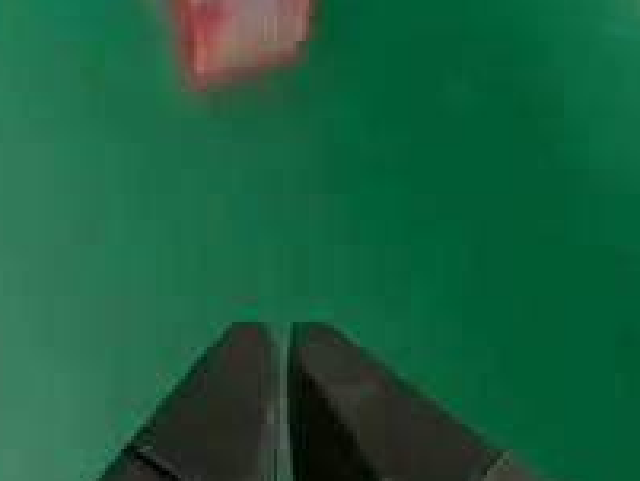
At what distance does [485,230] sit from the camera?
317mm

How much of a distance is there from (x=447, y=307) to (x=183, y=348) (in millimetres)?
77

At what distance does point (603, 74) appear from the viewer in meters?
0.336

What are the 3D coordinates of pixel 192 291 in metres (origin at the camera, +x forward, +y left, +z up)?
(0.305, 0.038, -0.015)

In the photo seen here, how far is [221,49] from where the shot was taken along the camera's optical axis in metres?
0.317

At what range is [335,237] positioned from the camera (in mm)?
313

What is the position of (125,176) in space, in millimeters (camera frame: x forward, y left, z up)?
(315, 60, 20)

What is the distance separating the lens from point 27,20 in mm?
330

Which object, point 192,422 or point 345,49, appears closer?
point 192,422

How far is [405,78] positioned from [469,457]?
0.263 metres

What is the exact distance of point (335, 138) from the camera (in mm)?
323

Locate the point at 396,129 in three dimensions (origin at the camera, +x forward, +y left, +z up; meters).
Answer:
(0.326, -0.023, 0.035)

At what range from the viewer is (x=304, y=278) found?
30.8 cm

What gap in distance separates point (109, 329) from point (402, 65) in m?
0.124

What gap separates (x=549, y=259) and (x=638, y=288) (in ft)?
0.087

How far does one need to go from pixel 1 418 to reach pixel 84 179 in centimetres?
7.6

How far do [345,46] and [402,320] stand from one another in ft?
0.298

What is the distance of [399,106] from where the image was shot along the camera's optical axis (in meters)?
0.329

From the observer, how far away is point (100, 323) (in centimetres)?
30.0
